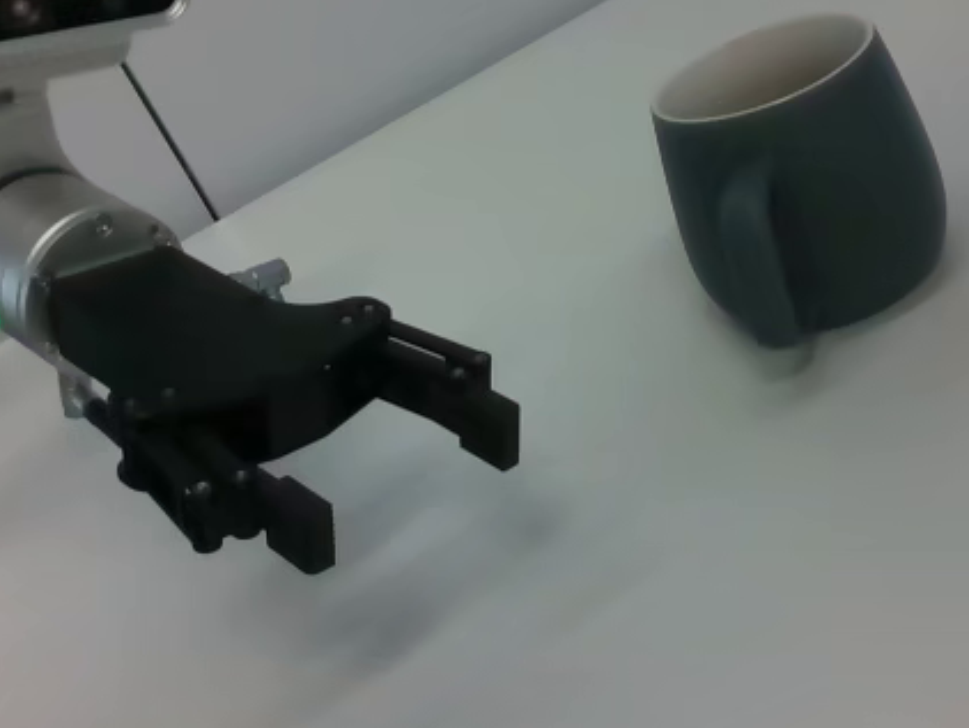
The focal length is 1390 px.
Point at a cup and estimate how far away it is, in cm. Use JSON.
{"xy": [795, 145], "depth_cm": 44.8}
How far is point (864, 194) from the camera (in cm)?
46.0
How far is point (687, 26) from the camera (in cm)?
83.1
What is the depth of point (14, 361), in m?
0.79
